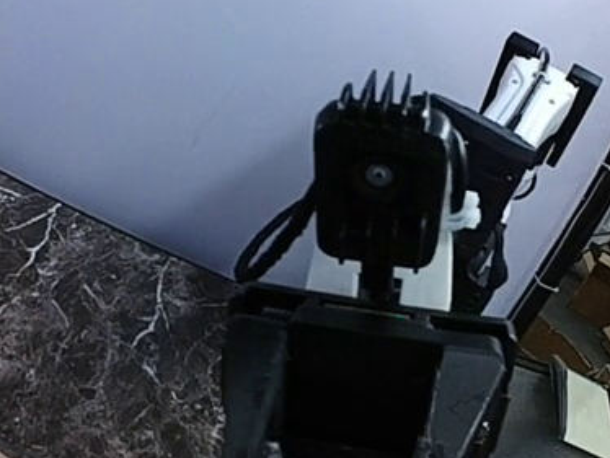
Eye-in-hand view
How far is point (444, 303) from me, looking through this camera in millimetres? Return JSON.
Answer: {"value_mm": 237}
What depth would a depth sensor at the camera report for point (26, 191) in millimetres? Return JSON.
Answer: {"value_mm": 711}
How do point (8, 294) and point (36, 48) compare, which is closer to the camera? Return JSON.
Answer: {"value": "point (8, 294)"}
